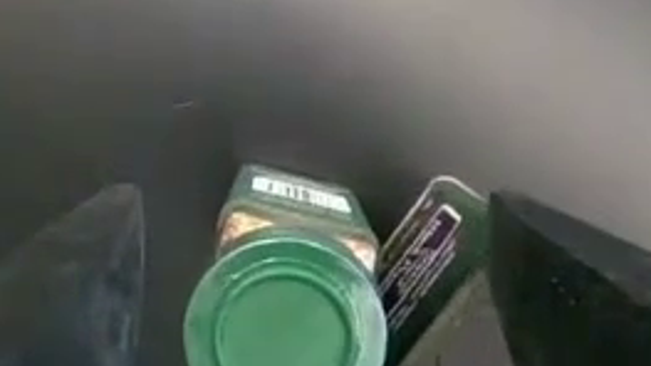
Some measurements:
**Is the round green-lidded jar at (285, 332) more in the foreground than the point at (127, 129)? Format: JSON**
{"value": true}

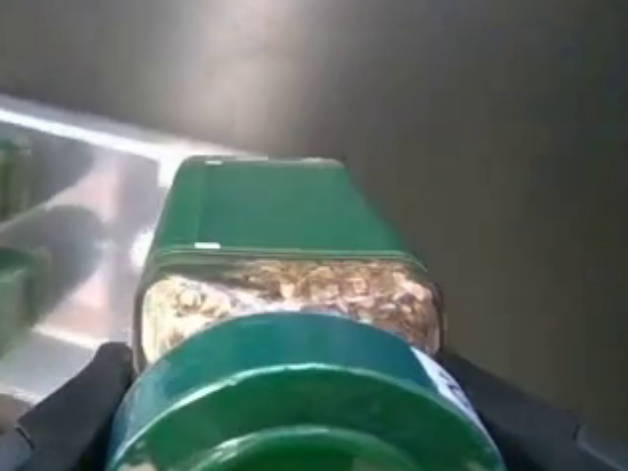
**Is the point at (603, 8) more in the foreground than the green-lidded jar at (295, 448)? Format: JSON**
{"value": false}

